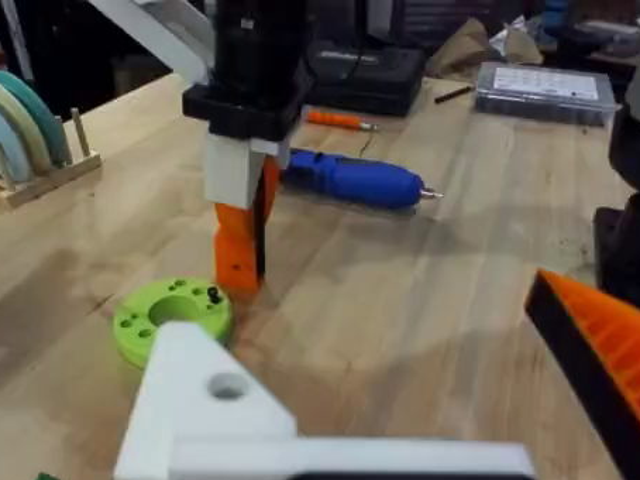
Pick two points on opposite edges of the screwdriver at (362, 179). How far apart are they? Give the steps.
Physical size ≈ 4.7 cm
Edges: (358, 202), (367, 159)
Size in pixels = √((367 − 358)² + (202 − 159)²) = 44 px
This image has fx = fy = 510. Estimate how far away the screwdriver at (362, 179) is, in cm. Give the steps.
Distance from the camera = focal length × physical size ÷ size in pixels = 510 × 4.7 ÷ 44 = 54.5 cm
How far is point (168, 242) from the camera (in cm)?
50.4
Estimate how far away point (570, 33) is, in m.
1.289
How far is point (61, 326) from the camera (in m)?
0.408
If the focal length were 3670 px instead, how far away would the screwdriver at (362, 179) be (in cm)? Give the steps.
Distance from the camera = focal length × physical size ÷ size in pixels = 3670 × 4.7 ÷ 44 = 392.0 cm
